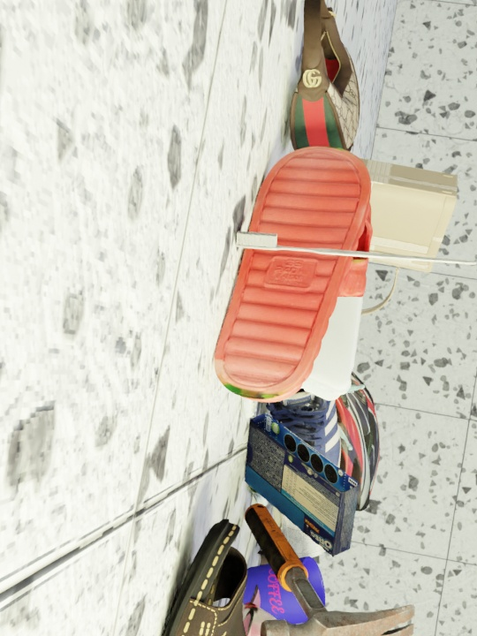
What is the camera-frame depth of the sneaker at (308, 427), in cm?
95.8
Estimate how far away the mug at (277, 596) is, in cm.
106.2
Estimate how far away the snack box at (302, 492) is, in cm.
83.2
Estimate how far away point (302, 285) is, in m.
0.625
